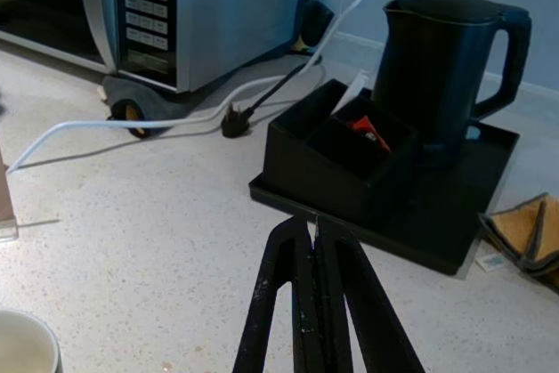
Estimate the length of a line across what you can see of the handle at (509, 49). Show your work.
Physical size ≈ 12.9 cm
Endpoints: (491, 113), (522, 8)
Size in the image = √((522 − 491)² + (113 − 8)²) = 109 px
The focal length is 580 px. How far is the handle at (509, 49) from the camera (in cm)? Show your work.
Depth = focal length × physical size / size in the image = 580 × 12.9 / 109 = 68.6 cm
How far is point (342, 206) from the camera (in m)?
0.578
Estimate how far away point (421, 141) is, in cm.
68.5
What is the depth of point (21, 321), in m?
0.345
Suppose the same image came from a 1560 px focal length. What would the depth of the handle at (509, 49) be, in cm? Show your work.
Depth = focal length × physical size / size in the image = 1560 × 12.9 / 109 = 184.6 cm
